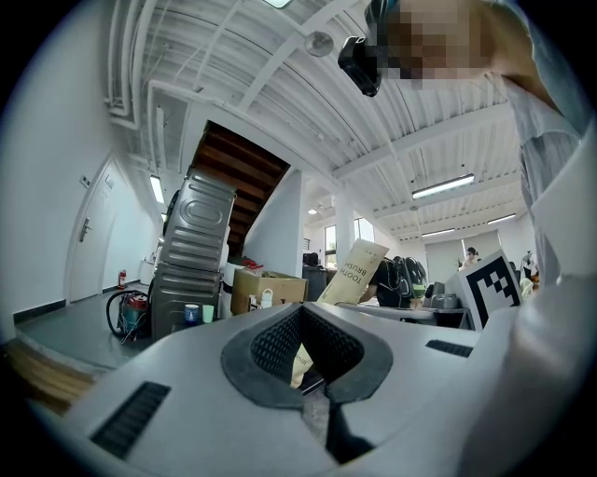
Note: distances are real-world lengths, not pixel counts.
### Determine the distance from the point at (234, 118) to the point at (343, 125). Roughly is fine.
Approximately 1.3 metres

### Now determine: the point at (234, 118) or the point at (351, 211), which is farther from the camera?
The point at (351, 211)

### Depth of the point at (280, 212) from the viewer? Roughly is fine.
Approximately 2.1 metres

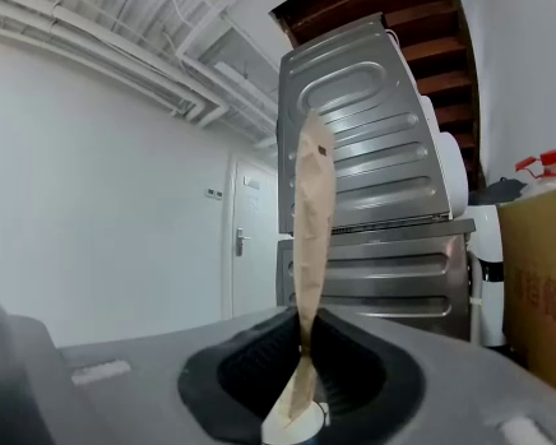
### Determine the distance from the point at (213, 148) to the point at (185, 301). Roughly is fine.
Approximately 1.7 metres

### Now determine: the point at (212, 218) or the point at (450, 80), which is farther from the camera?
The point at (212, 218)

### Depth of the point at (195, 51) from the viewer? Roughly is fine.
Approximately 1.2 metres

